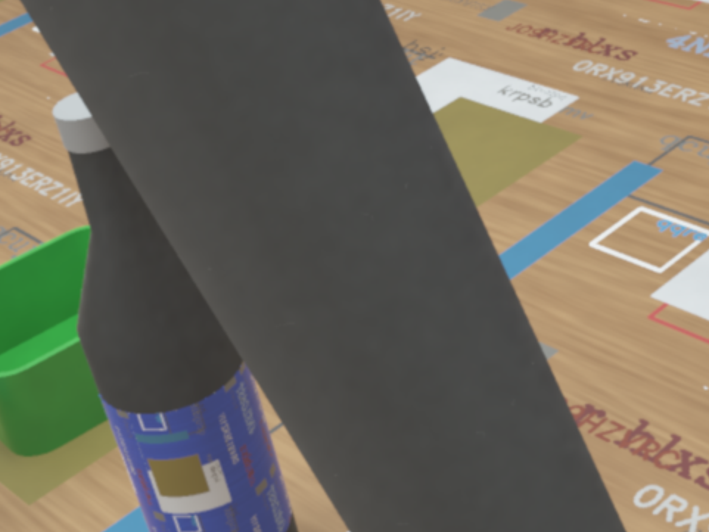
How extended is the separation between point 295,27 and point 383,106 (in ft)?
0.080

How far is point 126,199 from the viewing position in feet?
2.304

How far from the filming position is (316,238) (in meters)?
0.255

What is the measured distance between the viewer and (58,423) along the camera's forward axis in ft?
3.205

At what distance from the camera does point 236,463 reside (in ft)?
2.521

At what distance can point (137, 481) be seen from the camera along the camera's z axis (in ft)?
2.554

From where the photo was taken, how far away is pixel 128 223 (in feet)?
2.322

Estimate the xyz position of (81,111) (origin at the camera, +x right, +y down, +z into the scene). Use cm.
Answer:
(-12.2, -7.0, 68.4)

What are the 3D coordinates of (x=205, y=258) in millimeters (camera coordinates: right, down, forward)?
(-26, -1, 264)

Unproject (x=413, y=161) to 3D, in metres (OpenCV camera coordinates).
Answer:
(0.010, -0.018, 0.262)

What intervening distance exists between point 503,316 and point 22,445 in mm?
740

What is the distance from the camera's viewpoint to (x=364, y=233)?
258 millimetres

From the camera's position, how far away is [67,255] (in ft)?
3.564

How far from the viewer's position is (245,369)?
764 millimetres
